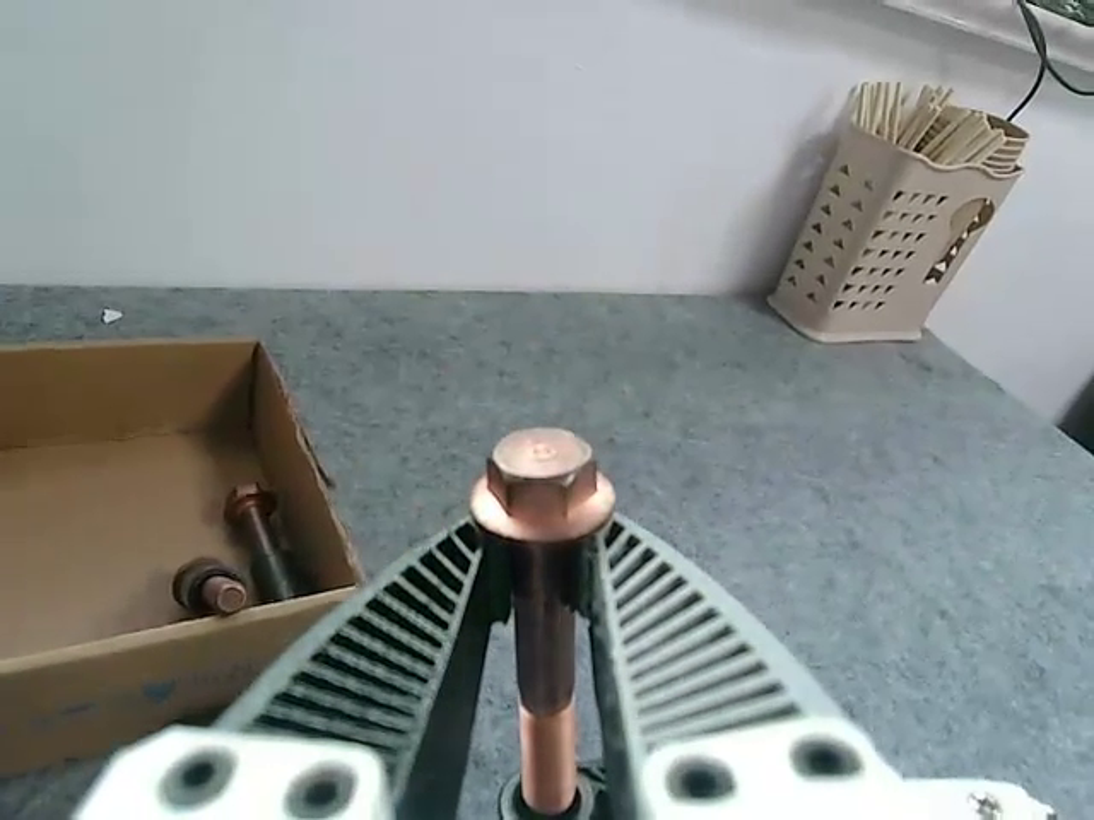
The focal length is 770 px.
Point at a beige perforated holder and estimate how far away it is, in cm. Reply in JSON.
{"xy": [898, 222], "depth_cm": 61.2}
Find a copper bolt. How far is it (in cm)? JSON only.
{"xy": [544, 496], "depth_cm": 11.3}
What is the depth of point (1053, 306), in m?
0.967
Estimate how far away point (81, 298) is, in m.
0.407
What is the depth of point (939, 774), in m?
0.314
